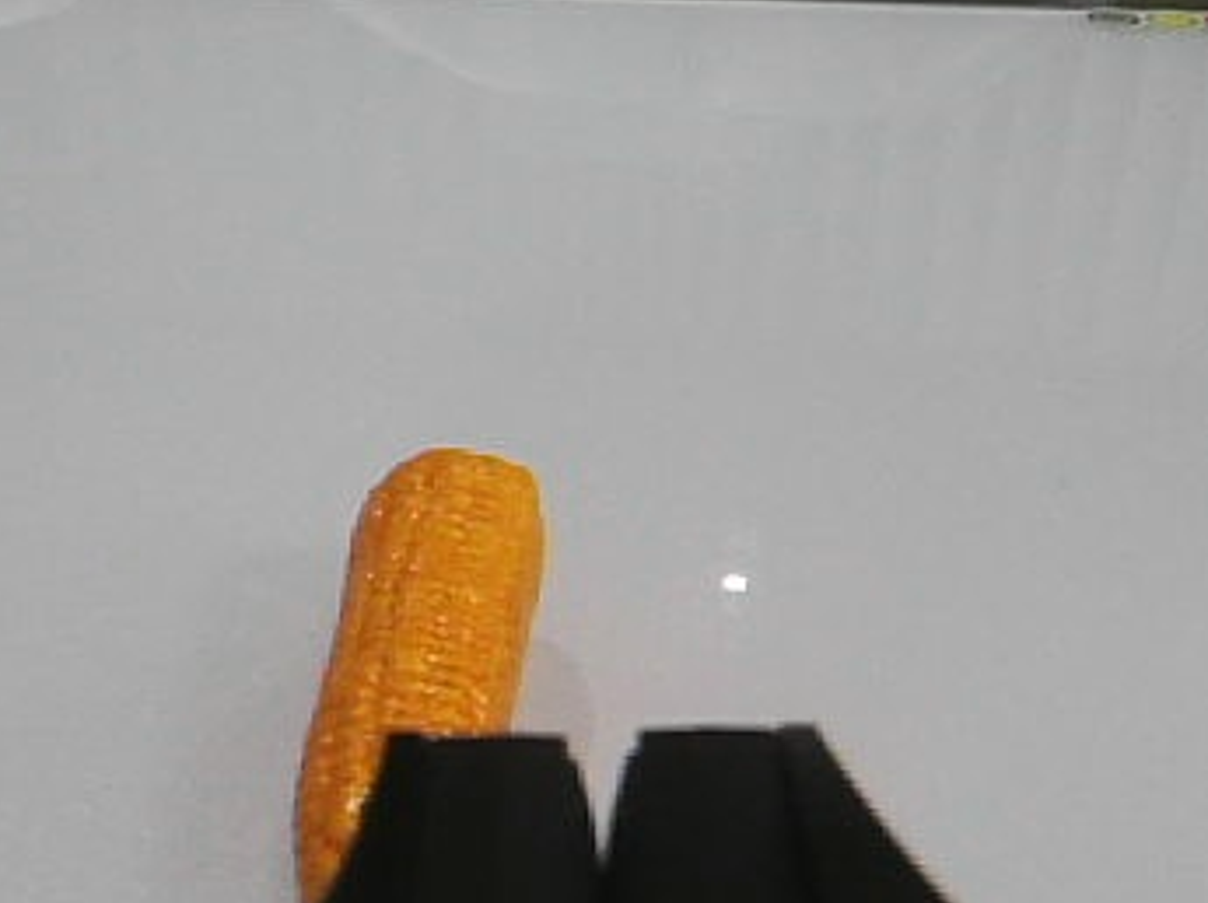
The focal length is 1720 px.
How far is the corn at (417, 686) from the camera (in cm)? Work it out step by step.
True size ≈ 3.9 cm
Endpoints: (326, 666), (517, 709)
Size in pixels = √((517 − 326)² + (709 − 666)²) = 196 px
Depth = focal length × true size ÷ size in pixels = 1720 × 3.9 ÷ 196 = 34.2 cm
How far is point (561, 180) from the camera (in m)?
0.655
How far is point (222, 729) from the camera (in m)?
0.381
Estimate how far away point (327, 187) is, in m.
0.642
